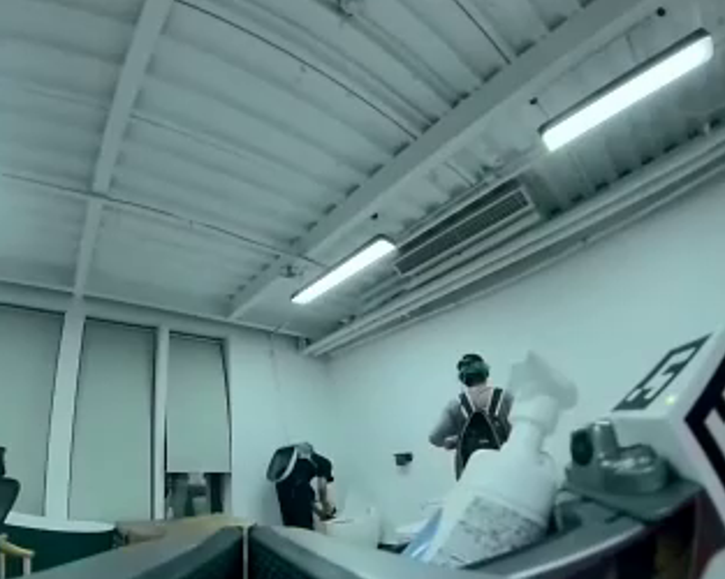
Can you tell how far pixel (174, 167) is from the camera in feet? Roughly is fine. Reply in plain English.
Pixel (174, 167) sits 7 feet from the camera.

Tell me how far into the scene pixel (116, 515) sits, measured from the camera. Use feet. Roughly is fine. Reply in plain English.
Pixel (116, 515) sits 7 feet from the camera.

How far apart, point to point, are pixel (5, 496) and pixel (158, 119) in feet? Roughly is fine. Reply in plain English.
In the real scene, pixel (5, 496) and pixel (158, 119) are separated by 7 feet, point to point.

Quick one: depth of pixel (49, 374) in feet? Roughly is fine. Reply in plain English.
From the lens, pixel (49, 374) is about 7 feet away.

In terms of distance from the camera, does pixel (5, 496) exceed pixel (237, 387)? Return a boolean.
False

Along the viewing direction, how far away is pixel (158, 119) in feet? Roughly is fine. Reply in plain English.
Along the camera's viewing axis, pixel (158, 119) is 6 feet out.

What is the Euclidean distance between pixel (116, 515) and pixel (174, 167) in feet? Roughly is fine. Reply in plain English.
Pixel (116, 515) and pixel (174, 167) sit about 10 feet from each other.

